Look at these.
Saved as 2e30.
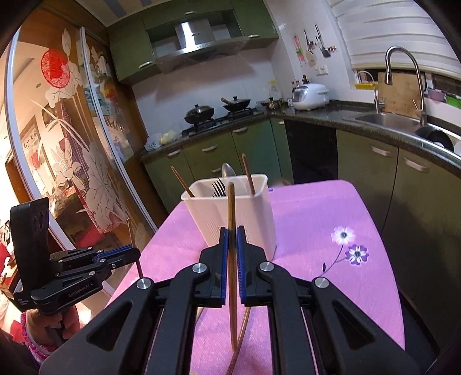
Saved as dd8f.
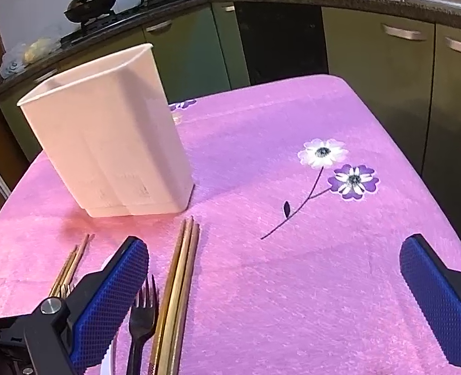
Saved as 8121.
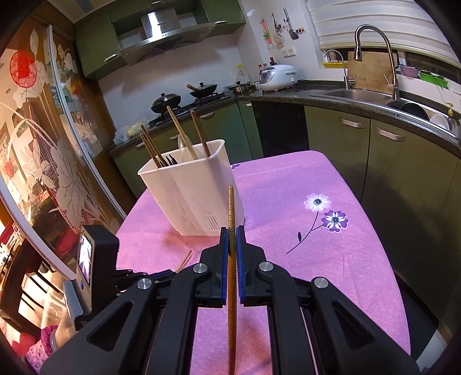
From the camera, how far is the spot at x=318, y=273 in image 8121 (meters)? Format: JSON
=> {"estimate_m": 0.21}
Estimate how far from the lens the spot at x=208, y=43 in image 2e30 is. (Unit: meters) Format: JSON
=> {"estimate_m": 1.23}
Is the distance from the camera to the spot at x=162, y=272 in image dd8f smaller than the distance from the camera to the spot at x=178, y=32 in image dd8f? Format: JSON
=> {"estimate": true}
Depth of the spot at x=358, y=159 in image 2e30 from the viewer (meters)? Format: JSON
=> {"estimate_m": 0.71}
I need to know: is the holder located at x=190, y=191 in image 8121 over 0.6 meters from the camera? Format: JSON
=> {"estimate": false}
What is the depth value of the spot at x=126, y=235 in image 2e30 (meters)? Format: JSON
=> {"estimate_m": 0.92}
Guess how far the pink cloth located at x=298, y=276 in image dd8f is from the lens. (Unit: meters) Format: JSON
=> {"estimate_m": 0.23}
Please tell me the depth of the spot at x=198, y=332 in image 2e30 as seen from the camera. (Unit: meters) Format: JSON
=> {"estimate_m": 0.22}
